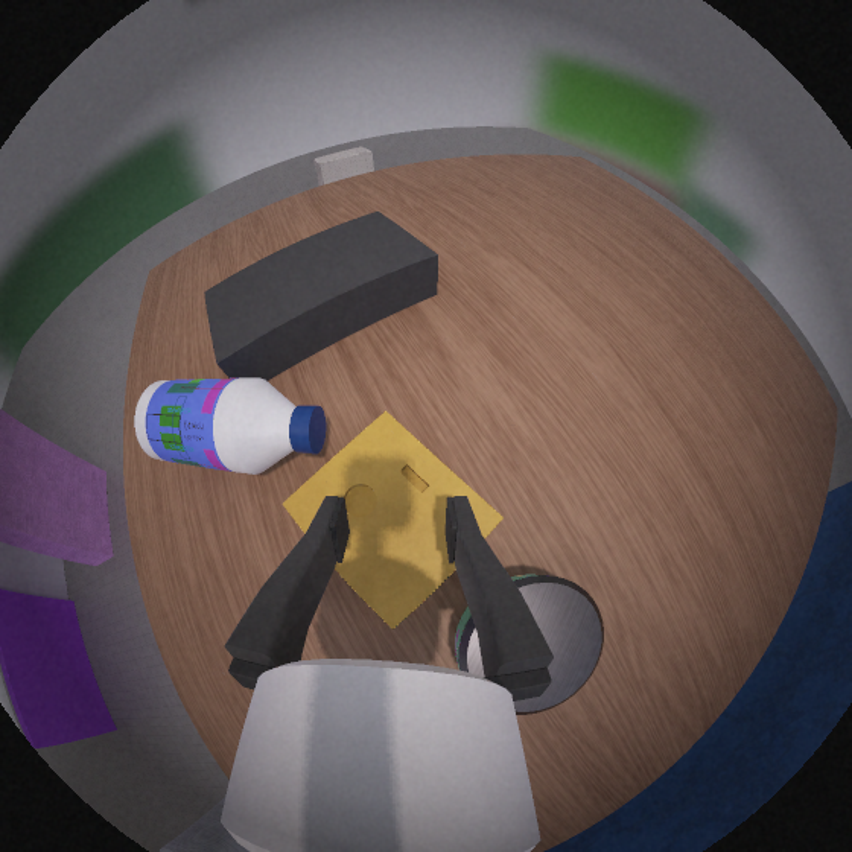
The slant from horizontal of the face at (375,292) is 90 degrees.
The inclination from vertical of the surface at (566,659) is 90 degrees.
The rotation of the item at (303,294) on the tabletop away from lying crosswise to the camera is 33 degrees.
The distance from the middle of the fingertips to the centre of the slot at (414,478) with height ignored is 2.8 centimetres.
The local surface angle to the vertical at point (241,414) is 56 degrees.
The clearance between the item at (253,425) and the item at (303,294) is 0.9 centimetres.
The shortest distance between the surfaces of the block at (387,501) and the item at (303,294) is 9.3 centimetres.
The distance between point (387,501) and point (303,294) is 16.9 centimetres.
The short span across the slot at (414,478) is 0.7 centimetres.
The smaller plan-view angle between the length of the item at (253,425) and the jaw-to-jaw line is 4 degrees.
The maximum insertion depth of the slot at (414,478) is 0.5 centimetres.
